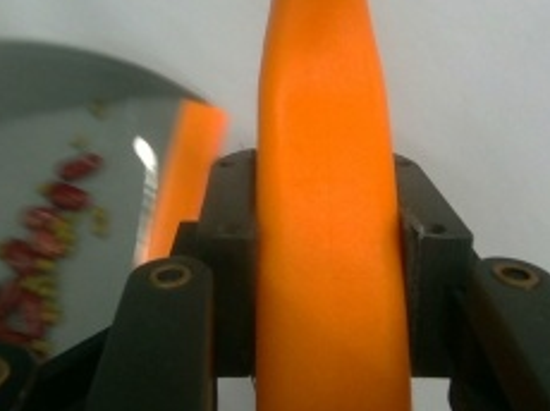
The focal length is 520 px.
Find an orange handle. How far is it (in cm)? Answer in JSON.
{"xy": [333, 354], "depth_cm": 7.3}
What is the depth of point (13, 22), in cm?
22.8
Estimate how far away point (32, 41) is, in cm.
20.5
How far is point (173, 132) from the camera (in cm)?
19.6
